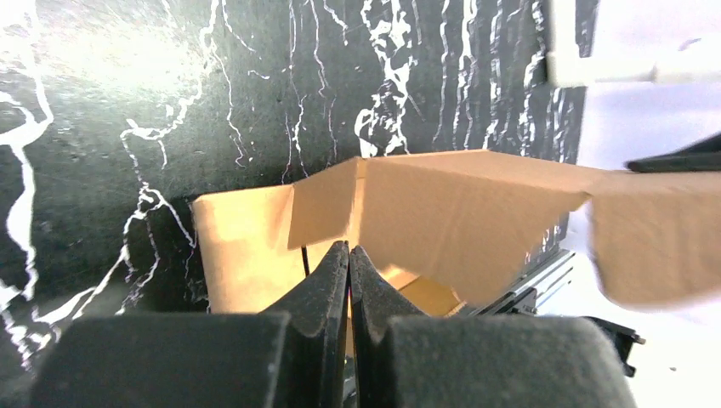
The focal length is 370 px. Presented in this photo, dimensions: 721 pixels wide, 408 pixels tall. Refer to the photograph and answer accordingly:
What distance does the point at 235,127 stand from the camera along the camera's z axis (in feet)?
0.648

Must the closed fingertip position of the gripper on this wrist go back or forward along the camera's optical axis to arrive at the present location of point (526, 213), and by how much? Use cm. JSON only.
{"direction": "back", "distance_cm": 3.0}

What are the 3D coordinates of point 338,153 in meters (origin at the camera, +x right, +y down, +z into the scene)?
(-0.010, -0.037, 0.252)

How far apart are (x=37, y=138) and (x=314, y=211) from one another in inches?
4.50

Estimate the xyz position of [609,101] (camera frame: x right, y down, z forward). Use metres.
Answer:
(0.433, -0.180, 0.616)

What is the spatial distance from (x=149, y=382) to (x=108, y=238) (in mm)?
165

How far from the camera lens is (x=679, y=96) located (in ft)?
1.823

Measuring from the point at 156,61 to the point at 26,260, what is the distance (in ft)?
0.326

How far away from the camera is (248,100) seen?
0.657 feet

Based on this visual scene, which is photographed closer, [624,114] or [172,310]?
[172,310]

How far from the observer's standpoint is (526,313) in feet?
1.783

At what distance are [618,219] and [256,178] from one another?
172mm

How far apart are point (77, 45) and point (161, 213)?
7.8 centimetres

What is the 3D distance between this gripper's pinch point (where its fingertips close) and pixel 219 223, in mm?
63

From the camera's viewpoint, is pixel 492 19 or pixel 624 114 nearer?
pixel 492 19

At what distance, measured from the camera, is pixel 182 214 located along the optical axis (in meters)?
0.186

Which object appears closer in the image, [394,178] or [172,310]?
[394,178]

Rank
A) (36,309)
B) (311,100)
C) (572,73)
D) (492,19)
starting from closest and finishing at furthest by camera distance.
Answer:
(36,309), (311,100), (492,19), (572,73)

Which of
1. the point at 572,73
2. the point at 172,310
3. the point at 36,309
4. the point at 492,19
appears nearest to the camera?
the point at 36,309

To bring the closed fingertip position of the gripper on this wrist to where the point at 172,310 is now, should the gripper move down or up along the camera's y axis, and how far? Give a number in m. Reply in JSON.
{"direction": "down", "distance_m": 0.036}

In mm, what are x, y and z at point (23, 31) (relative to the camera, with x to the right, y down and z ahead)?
(-122, -65, 134)

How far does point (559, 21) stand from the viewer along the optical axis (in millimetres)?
437

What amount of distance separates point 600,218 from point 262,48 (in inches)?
7.03

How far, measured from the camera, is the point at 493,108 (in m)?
0.395

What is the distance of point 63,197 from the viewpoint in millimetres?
151

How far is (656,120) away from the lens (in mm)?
578

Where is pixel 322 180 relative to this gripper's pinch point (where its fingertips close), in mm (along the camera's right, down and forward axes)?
(-13, -31, 30)
